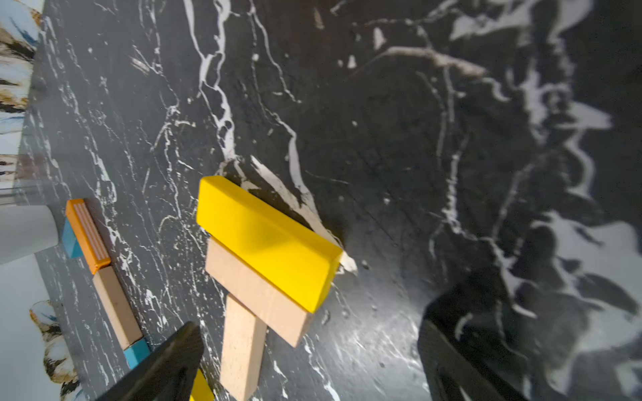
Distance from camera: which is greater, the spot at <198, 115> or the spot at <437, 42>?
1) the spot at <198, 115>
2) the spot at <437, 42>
1) the spot at <198, 115>
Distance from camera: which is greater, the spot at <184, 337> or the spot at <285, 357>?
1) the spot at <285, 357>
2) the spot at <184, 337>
1) the spot at <285, 357>
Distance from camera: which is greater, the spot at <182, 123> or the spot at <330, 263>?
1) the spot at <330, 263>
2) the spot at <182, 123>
2) the spot at <182, 123>
